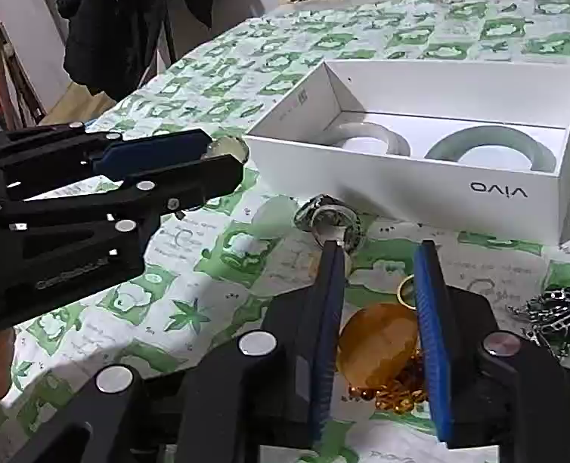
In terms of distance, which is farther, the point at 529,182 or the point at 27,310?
the point at 529,182

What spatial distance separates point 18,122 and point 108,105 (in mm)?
1491

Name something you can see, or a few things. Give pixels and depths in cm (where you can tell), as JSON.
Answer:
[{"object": "amber pendant", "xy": [376, 345]}, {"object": "silver chain", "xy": [555, 315]}, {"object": "pale stone", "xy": [272, 214], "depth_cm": 28.7}]

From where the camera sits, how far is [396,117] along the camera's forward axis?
312mm

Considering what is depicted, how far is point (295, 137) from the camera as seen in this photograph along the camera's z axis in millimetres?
313

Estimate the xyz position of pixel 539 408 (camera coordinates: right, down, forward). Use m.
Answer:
(0.038, 0.030, 0.062)

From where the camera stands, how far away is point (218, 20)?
1.256 meters

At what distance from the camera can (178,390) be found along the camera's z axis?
83 mm

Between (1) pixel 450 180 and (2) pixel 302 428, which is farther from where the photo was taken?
(1) pixel 450 180

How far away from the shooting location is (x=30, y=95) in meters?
2.408

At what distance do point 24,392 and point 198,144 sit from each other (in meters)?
0.195

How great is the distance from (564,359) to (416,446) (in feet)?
0.215

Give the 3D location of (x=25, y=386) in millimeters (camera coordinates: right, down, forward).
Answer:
(-167, 104, 251)

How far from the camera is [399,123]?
0.306 metres

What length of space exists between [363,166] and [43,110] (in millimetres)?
2806

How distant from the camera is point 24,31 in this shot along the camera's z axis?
88.29 inches

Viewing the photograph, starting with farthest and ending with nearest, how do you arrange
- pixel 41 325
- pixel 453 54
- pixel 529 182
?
pixel 453 54 → pixel 41 325 → pixel 529 182

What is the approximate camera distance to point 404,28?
1.417ft
